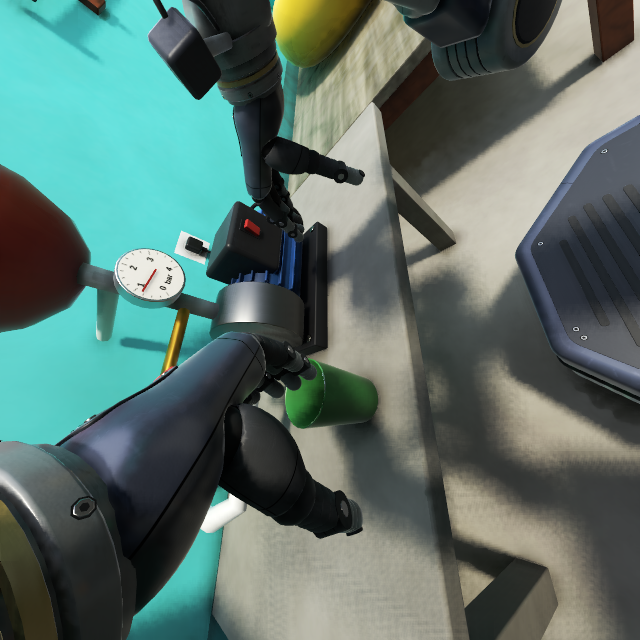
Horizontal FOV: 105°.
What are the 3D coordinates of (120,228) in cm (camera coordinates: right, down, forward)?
(-48.1, -22.1, 59.1)

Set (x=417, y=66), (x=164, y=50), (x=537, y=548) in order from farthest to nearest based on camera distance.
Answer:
1. (x=417, y=66)
2. (x=537, y=548)
3. (x=164, y=50)

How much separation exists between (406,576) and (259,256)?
0.420m

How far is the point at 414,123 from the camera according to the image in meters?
1.172

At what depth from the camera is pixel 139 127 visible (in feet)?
2.313

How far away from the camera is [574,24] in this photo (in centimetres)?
73.6

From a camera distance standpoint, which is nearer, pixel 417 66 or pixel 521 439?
pixel 521 439

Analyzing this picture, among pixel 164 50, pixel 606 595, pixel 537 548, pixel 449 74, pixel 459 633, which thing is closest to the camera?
pixel 164 50

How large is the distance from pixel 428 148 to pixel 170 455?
1.358 m

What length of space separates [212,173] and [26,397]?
2.482ft

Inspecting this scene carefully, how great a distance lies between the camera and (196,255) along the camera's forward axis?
2.279 ft

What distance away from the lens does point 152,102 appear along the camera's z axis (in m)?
0.759

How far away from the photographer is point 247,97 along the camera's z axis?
20.7 centimetres

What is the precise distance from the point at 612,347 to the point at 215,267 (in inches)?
23.40

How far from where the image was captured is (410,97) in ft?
2.417

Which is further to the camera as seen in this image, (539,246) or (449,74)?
(539,246)

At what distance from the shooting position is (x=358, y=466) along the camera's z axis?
31.6 centimetres

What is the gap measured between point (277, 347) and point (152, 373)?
521 mm

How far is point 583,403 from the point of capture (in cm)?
51.6

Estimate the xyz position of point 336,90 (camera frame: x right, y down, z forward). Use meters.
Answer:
(0.063, -0.872, 0.931)

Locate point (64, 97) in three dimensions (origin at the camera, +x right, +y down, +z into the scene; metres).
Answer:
(-0.628, -0.546, 0.602)

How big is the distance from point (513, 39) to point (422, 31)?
0.087 meters
